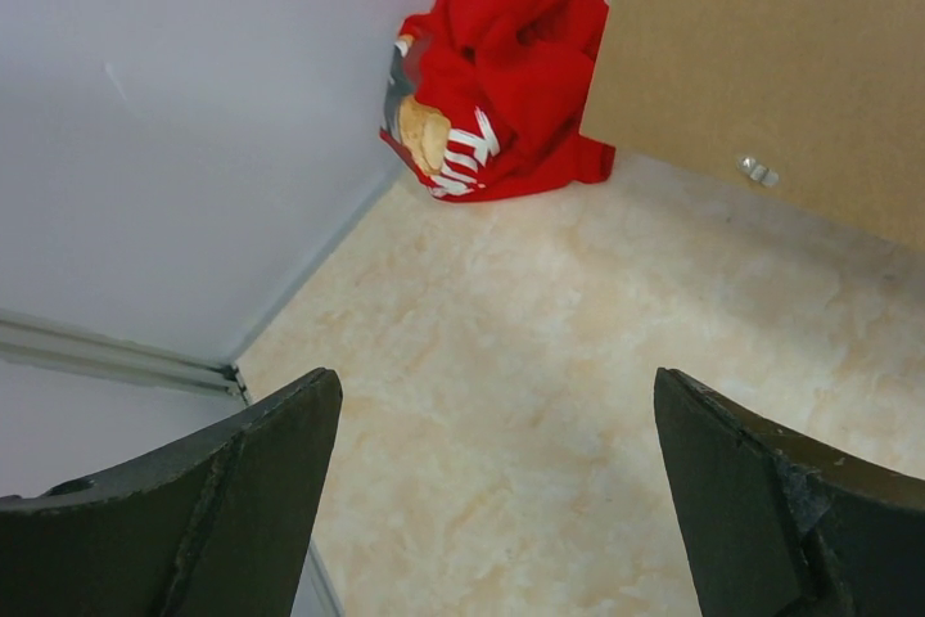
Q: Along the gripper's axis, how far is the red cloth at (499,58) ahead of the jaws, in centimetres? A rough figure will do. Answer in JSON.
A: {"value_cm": 37}
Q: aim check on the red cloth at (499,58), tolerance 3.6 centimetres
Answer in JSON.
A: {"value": false}
